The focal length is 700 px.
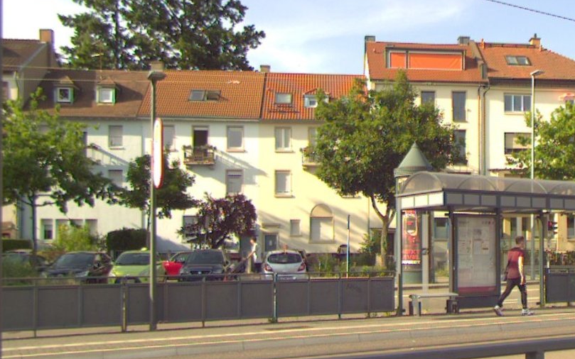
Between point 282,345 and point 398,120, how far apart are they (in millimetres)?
26825

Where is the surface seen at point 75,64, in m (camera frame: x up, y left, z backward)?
(7.92, 15.09, -54.73)

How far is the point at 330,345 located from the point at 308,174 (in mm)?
38201

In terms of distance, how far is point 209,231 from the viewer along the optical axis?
4253cm

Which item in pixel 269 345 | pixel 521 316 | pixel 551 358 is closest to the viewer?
pixel 551 358

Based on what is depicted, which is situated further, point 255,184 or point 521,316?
point 255,184

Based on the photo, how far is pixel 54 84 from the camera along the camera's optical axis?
2017 inches

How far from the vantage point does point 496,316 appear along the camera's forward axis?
501 inches

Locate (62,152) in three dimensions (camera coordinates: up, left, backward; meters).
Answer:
(0.81, 7.37, -25.00)

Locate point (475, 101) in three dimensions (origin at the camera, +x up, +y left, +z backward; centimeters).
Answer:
(538, -1330, -4867)

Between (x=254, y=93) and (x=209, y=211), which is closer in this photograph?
(x=209, y=211)

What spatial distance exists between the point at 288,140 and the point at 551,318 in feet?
120

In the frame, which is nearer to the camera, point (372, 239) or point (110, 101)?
point (372, 239)

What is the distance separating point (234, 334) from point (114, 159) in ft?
132

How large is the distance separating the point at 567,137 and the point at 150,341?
115 feet

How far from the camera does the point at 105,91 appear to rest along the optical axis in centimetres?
5086

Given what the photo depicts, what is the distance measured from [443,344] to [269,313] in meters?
4.54

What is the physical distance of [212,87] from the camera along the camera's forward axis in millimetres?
55556

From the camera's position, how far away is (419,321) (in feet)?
40.0

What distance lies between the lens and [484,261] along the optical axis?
16.2m

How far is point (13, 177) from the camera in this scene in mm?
24353

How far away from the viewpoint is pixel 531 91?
48.6 metres

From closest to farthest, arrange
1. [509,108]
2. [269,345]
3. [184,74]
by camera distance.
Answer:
[269,345] → [509,108] → [184,74]
